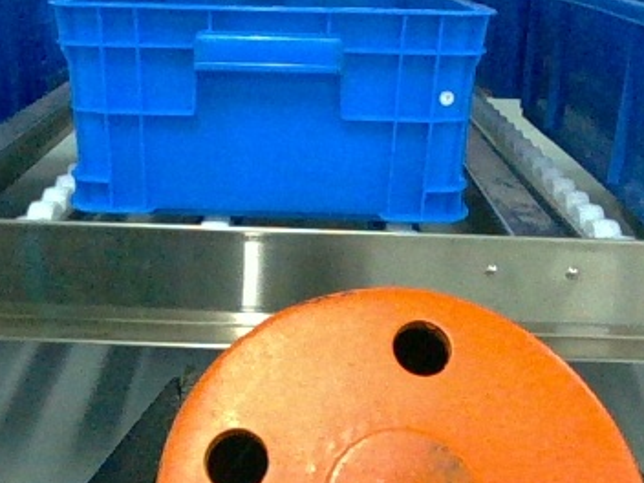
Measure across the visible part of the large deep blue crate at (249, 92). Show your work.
True span ≈ 29.3 cm
Opposite edges: (73, 87), (470, 99)
Apparent span = sqrt((470 - 73)^2 + (99 - 87)^2) = 397 px
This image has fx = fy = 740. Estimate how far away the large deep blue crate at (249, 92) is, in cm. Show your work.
Distance from the camera = focal length * true span / apparent span = 740 * 29.3 / 397 = 54.6 cm
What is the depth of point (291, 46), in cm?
51.1
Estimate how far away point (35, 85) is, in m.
0.917
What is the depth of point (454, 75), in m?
0.532
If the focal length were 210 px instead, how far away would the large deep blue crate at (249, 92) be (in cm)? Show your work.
Distance from the camera = focal length * true span / apparent span = 210 * 29.3 / 397 = 15.5 cm
